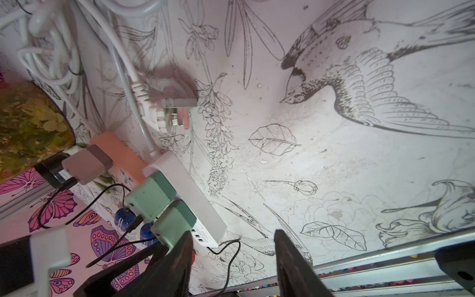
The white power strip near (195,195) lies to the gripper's left.
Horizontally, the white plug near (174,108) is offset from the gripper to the left.
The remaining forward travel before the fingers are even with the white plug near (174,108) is 96 mm.
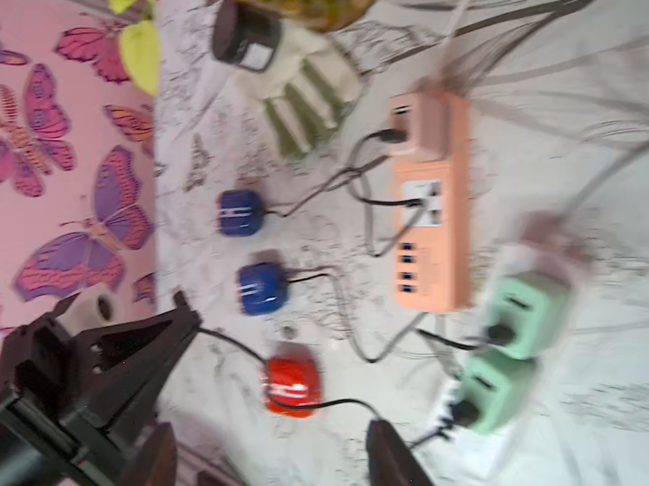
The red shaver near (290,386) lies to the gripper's right.
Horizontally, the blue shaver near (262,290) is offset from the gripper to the left.
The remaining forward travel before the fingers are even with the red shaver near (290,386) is 245 mm.
